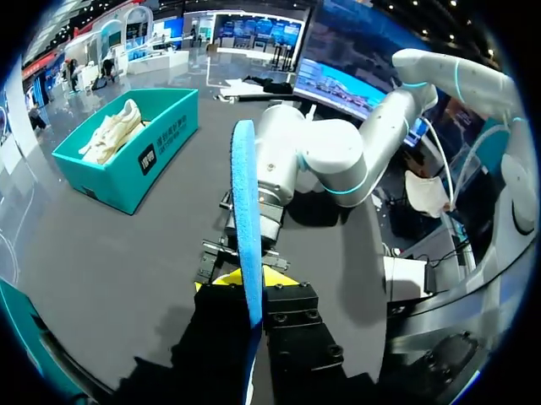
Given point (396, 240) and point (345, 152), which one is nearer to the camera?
point (345, 152)

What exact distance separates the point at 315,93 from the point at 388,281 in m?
1.921

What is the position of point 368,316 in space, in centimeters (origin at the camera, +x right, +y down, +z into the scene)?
(22.4, 24.9, 27.8)

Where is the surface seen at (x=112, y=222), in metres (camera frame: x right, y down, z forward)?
(-0.337, 0.046, 0.290)

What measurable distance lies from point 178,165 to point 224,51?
6832mm

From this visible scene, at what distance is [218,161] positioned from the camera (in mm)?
462

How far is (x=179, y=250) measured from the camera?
302mm

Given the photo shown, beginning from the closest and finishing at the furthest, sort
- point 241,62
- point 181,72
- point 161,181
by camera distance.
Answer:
point 161,181 < point 181,72 < point 241,62

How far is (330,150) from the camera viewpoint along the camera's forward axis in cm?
24.7

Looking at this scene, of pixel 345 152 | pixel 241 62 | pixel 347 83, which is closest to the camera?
pixel 345 152

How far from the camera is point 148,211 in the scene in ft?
1.084

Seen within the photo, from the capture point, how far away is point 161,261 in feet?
0.910

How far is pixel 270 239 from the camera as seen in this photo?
0.202m

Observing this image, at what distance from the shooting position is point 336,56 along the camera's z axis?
49.61 inches

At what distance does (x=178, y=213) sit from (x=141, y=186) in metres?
0.108

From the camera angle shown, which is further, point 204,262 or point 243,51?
point 243,51

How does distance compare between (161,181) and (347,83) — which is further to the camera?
(347,83)

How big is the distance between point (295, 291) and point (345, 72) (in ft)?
6.825

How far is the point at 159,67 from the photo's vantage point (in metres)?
3.017

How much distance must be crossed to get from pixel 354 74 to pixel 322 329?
2115 millimetres

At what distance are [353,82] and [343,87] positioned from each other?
0.452 ft

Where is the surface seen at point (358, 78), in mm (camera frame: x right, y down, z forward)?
(1005, -1311, 1372)

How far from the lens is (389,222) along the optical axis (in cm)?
155.0
